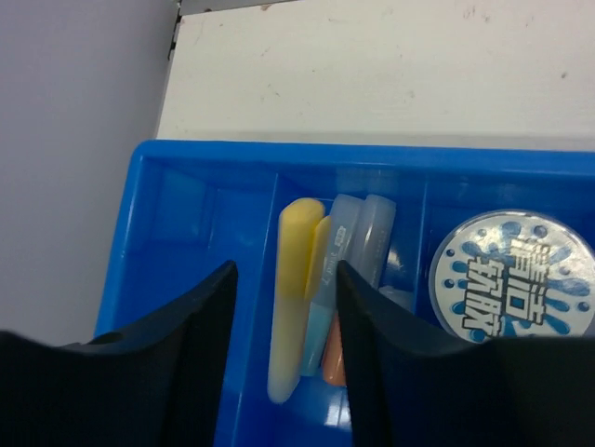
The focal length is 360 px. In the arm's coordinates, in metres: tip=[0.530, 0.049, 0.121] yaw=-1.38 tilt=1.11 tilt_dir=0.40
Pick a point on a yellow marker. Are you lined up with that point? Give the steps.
Yellow marker: at (304, 228)
Spot straight below the gripper: (348, 295)
Offset right in the image ≈ -0.009 m
Offset up in the image ≈ 0.033 m
Image right, in the arm's axes = (cos(yaw), sin(yaw)) = (cos(-1.38), sin(-1.38)) = (0.190, -0.982)
Image up, in the arm's axes = (-sin(yaw), cos(yaw)) = (0.982, 0.190)
Move = offset right · image right + offset up · image up = -0.009 · (0.190, -0.982) + 0.033 · (0.982, 0.190) = (0.031, 0.015) m
Target = tip + move = (0.530, 0.049) + (0.031, 0.015) = (0.561, 0.064) m
Distance to move = √(0.031² + 0.015²) = 0.034 m
Lined up (within 0.02 m)? 0.034 ≥ 0.02, so no
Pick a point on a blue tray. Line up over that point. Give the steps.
Blue tray: at (203, 204)
Spot straight below the gripper: (348, 295)
Offset right in the image ≈ -0.104 m
Offset up in the image ≈ 0.067 m
Image right, in the arm's axes = (cos(yaw), sin(yaw)) = (cos(-1.38), sin(-1.38)) = (0.190, -0.982)
Image up, in the arm's axes = (-sin(yaw), cos(yaw)) = (0.982, 0.190)
Move = offset right · image right + offset up · image up = -0.104 · (0.190, -0.982) + 0.067 · (0.982, 0.190) = (0.046, 0.115) m
Target = tip + move = (0.530, 0.049) + (0.046, 0.115) = (0.576, 0.164) m
Distance to move = √(0.046² + 0.115²) = 0.124 m
Already lined up (within 0.02 m)? 0.124 ≥ 0.02, so no
